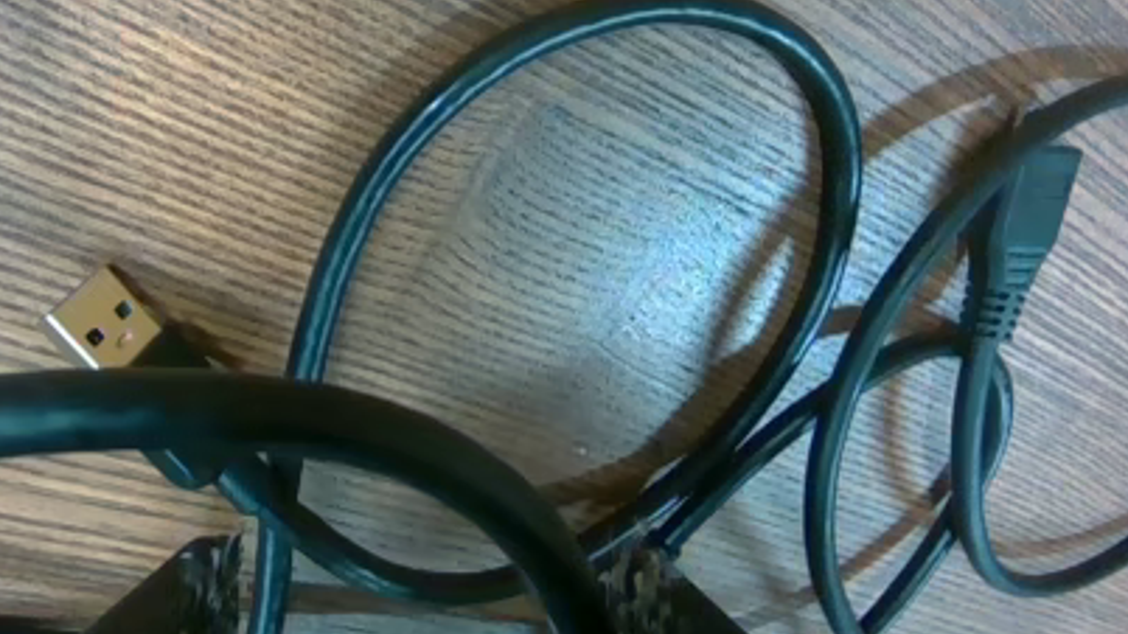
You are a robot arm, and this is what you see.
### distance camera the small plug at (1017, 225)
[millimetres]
Roughly 170 mm from the viewpoint.

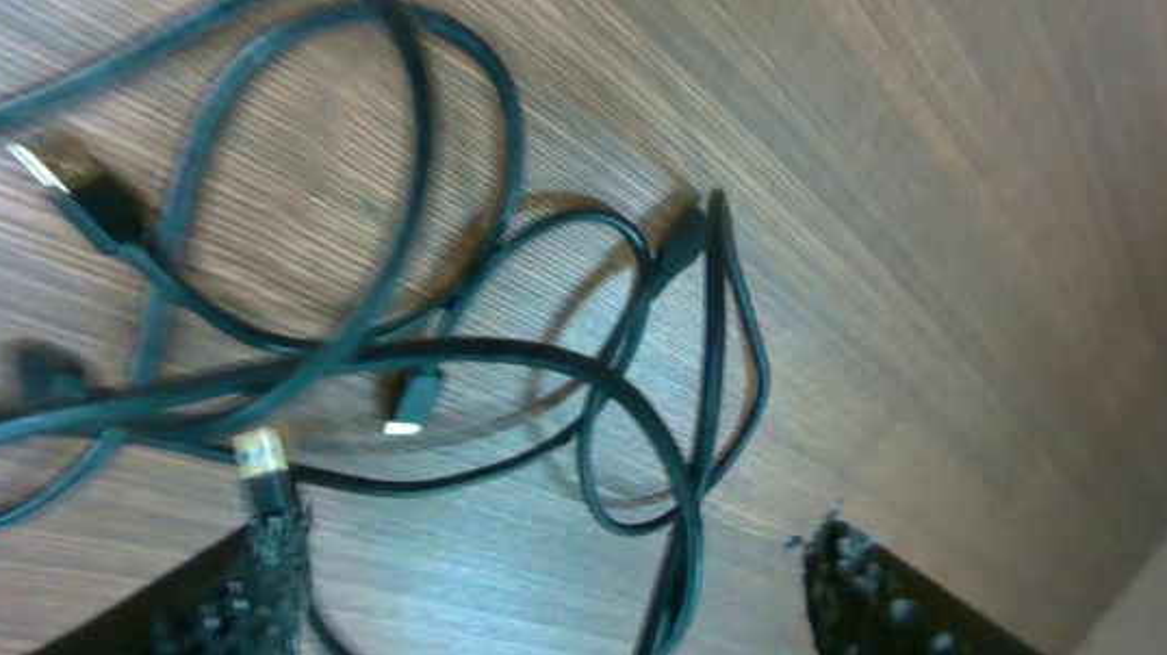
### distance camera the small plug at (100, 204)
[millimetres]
Roughly 183 mm from the viewpoint.

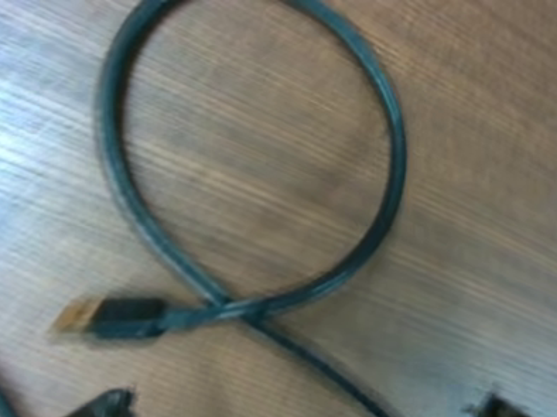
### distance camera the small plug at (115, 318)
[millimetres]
Roughly 129 mm from the viewpoint.

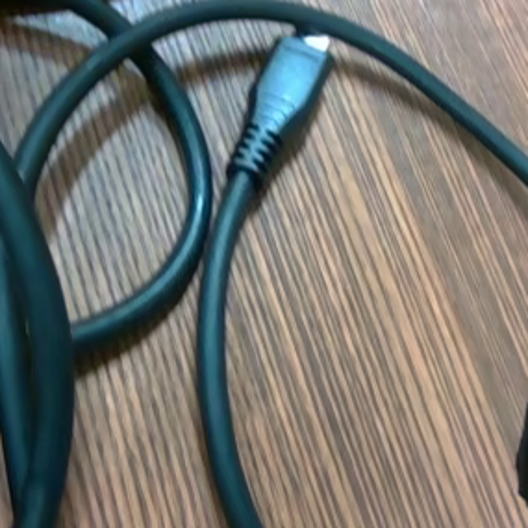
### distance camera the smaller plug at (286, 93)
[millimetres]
Roughly 135 mm from the viewpoint.

